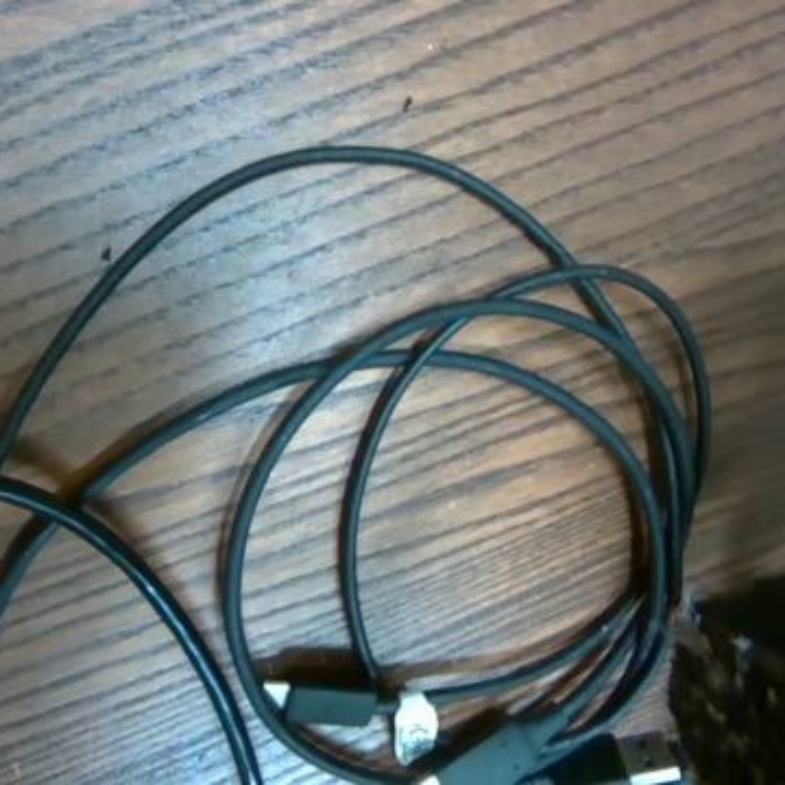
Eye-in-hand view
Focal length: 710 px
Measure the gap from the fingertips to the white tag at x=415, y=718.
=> I'd put it at 9.9 cm.
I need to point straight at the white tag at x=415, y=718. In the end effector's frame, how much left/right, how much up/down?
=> The gripper should go 2.0 cm to the right and 8.0 cm down.
